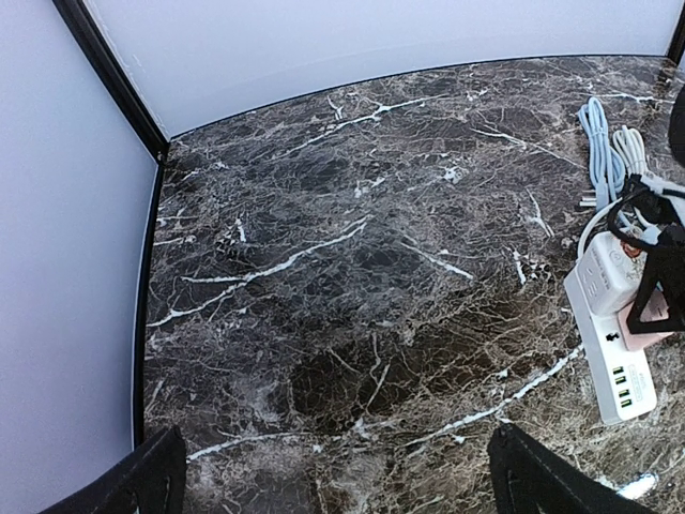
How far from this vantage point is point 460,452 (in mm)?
271

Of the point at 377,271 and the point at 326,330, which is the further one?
the point at 377,271

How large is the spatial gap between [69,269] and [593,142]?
671 millimetres

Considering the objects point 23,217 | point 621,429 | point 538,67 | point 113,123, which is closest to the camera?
point 621,429

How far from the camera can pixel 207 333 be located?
373mm

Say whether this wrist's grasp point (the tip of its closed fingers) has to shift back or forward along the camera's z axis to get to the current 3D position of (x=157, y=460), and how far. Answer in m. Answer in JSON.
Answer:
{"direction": "back", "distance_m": 0.018}

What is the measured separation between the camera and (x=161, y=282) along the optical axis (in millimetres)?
419

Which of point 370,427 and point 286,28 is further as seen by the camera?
point 286,28

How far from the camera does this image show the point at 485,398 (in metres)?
0.291

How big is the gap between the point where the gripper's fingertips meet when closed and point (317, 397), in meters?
0.239

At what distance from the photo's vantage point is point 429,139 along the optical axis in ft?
1.515

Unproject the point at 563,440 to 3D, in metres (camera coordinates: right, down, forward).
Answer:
(0.204, 0.162, 0.254)

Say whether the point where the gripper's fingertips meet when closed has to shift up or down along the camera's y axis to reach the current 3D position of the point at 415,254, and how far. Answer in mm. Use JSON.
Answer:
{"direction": "up", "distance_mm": 58}

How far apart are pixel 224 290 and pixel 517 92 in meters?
0.517

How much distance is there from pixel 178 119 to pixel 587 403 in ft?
2.330

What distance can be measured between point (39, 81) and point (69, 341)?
1.030 ft

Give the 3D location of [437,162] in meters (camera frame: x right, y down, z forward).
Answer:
(0.130, -0.120, 0.439)

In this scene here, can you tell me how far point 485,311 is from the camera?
33.2 centimetres

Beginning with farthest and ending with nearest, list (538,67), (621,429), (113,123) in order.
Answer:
(538,67) > (113,123) > (621,429)

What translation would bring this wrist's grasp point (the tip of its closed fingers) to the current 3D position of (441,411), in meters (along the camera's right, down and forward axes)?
(0.092, 0.080, 0.201)

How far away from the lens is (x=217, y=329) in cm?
37.3

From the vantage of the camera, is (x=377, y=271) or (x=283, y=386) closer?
(x=283, y=386)

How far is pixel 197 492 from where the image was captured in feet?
0.938

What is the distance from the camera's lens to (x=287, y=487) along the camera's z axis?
0.917 feet

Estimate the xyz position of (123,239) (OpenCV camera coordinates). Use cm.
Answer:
(-29.6, -2.7, 46.1)

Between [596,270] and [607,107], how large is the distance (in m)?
0.394

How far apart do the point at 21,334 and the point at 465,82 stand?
0.669m
